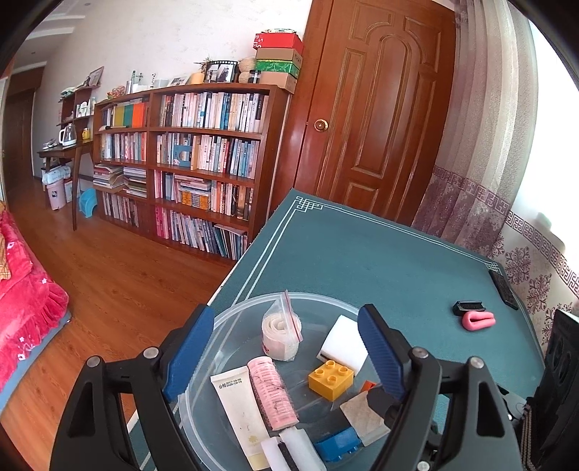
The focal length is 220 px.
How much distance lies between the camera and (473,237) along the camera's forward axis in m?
0.540

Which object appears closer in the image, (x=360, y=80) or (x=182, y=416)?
(x=182, y=416)

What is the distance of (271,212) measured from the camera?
1348mm

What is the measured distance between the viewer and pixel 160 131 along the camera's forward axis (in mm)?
1100

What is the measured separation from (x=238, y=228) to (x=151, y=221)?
74.4cm

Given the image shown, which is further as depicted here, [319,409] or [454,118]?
[454,118]

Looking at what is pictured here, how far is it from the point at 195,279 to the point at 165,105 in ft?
3.647

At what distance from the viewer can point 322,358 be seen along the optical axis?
0.680 feet

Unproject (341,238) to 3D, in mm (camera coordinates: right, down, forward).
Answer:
(116, -20, 447)

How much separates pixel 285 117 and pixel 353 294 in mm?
1088

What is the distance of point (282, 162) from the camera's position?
1204mm

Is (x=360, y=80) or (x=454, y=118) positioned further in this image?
(x=360, y=80)

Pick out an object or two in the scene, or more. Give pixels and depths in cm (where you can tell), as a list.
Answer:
- electric kettle (68, 135)
- panelled wooden door (376, 109): 92.3 cm
- tall wooden bookcase (188, 156): 114.8 cm
- floor (109, 275): 107.5 cm

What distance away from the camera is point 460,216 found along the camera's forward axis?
0.574 metres

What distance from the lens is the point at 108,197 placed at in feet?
4.718

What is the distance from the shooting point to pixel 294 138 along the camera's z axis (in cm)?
111.9

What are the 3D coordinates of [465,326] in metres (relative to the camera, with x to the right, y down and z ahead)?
(0.313, 0.137, 0.274)

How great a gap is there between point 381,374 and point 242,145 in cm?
117.7
